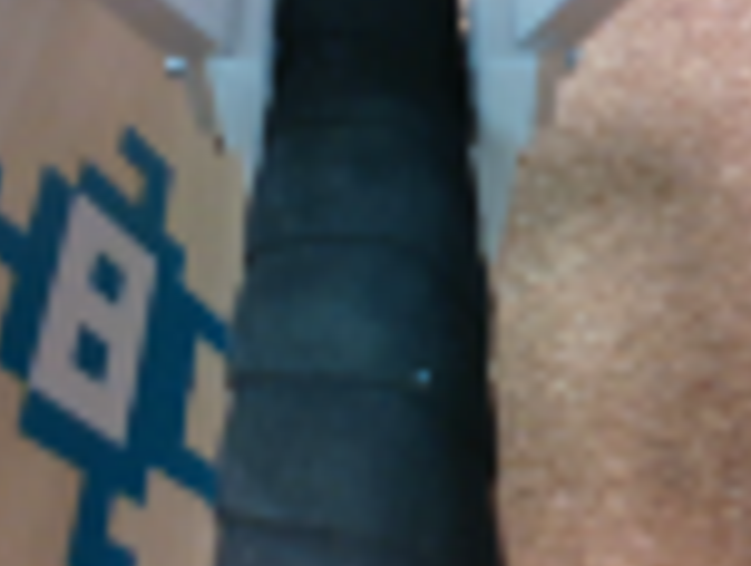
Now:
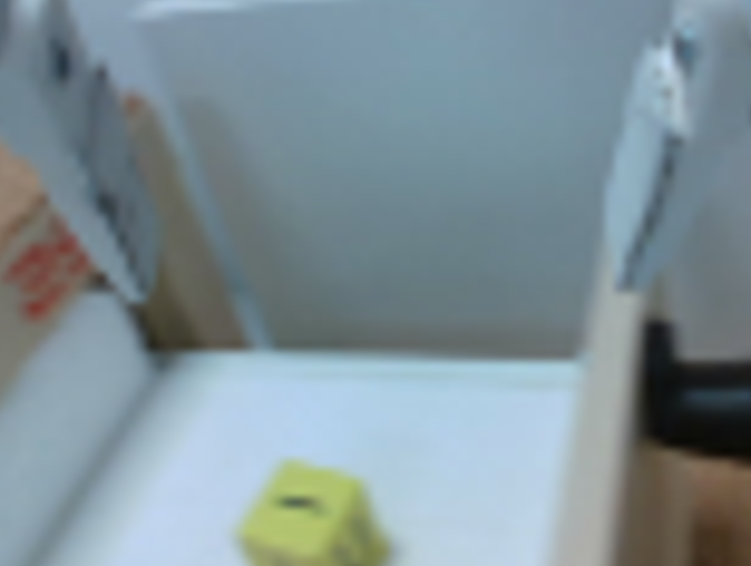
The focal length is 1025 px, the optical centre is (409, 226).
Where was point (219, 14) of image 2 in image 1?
out of view
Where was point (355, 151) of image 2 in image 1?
out of view
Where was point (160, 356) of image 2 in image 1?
out of view
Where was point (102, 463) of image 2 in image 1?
out of view
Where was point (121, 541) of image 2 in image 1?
out of view
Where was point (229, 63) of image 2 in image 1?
out of view
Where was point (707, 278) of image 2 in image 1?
out of view
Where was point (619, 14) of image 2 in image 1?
out of view
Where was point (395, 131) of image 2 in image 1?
out of view
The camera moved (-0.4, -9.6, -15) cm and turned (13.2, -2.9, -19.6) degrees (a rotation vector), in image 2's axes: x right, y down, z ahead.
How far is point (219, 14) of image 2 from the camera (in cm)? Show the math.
Same point in image 1: out of view, so can't triangulate
Depth by eye ~ 47.4 cm
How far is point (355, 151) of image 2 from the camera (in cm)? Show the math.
Same point in image 1: out of view, so can't triangulate
Depth by eye ~ 50.5 cm
